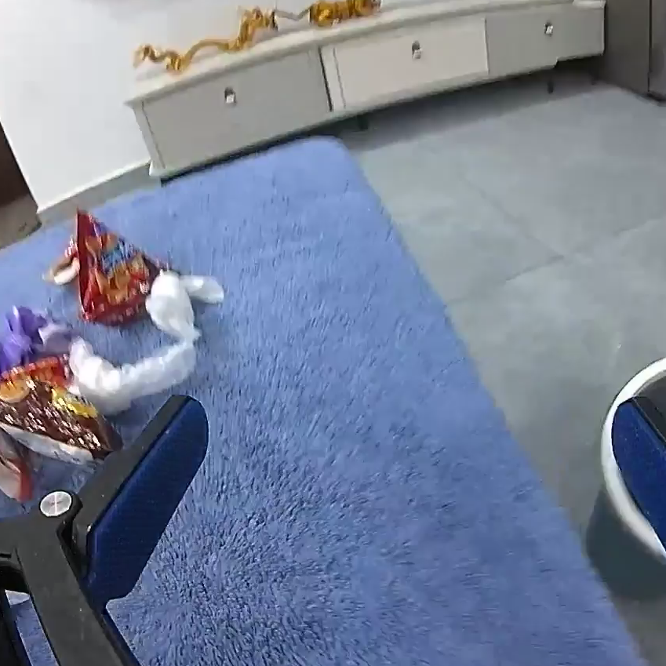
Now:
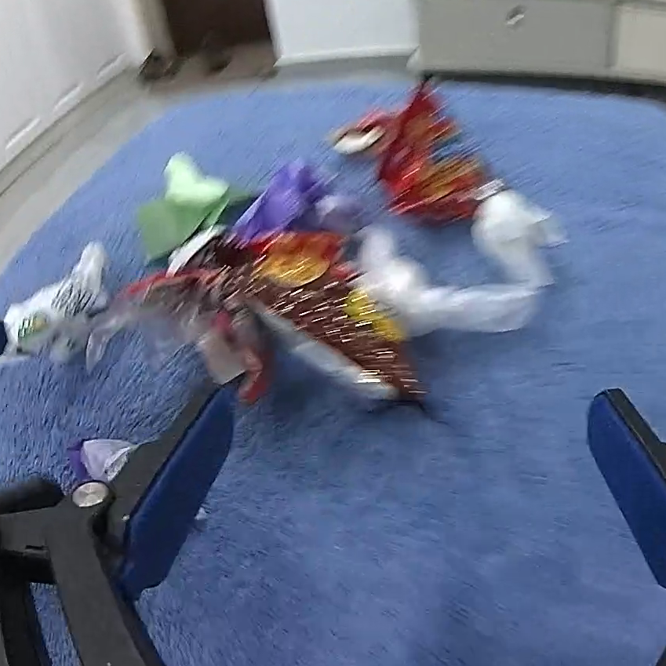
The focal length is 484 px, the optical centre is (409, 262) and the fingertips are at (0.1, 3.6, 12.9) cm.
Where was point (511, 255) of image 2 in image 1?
[168, 323]
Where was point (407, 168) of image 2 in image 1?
[89, 281]
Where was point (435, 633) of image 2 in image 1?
[190, 629]
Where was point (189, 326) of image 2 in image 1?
out of view
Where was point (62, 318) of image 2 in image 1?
out of view
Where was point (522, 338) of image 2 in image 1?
[201, 383]
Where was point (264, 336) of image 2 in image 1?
[18, 447]
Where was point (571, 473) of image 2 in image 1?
[251, 475]
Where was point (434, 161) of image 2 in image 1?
[110, 267]
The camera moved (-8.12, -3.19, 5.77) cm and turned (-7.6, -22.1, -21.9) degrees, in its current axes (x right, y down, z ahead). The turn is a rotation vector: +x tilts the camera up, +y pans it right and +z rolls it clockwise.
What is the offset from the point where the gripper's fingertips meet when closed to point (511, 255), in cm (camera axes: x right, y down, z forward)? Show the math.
Match in image 1: (168, 323)
Lens distortion: too large to triangulate
Depth ~ 24.2 cm
Right of the camera = (x - centre x) * depth / focal length = (511 - 409) * 24.2 / 484 = 5.1 cm
Down from the camera = (y - centre y) * depth / focal length = (255 - 262) * 24.2 / 484 = -0.4 cm
From the fingertips = (right, down, depth) - fingertips = (5.1, -0.4, 24.2) - (0.1, 3.6, 12.9) = (5.0, -4.0, 11.3) cm
Would closing now pinch that exact spot? no
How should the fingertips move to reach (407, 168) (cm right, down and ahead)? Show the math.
Match in image 1: (89, 281)
Lens distortion: too large to triangulate
Depth ~ 28.7 cm
Right of the camera = (x - centre x) * depth / focal length = (407 - 409) * 28.7 / 484 = -0.1 cm
Down from the camera = (y - centre y) * depth / focal length = (168 - 262) * 28.7 / 484 = -5.6 cm
From the fingertips = (right, down, depth) - fingertips = (-0.1, -5.6, 28.7) - (0.1, 3.6, 12.9) = (-0.2, -9.2, 15.8) cm
Would closing now pinch that exact spot? no
